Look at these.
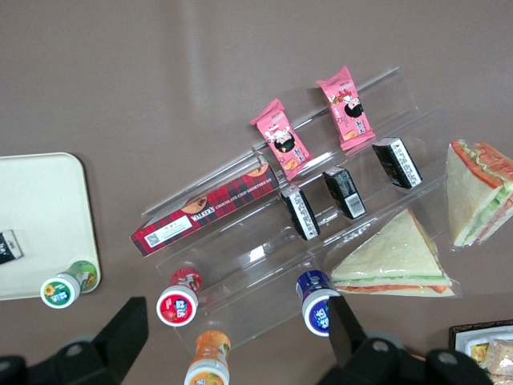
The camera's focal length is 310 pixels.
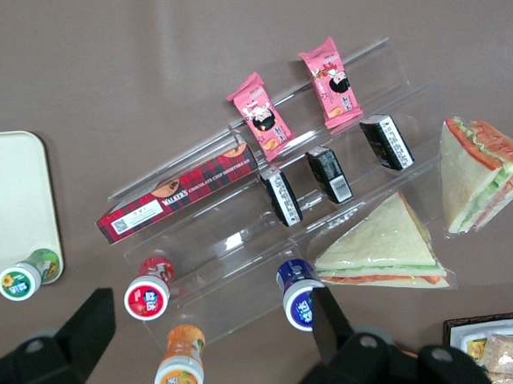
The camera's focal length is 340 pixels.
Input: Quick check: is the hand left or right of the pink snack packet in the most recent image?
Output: Left.
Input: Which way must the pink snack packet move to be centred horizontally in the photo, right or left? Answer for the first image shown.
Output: Left.
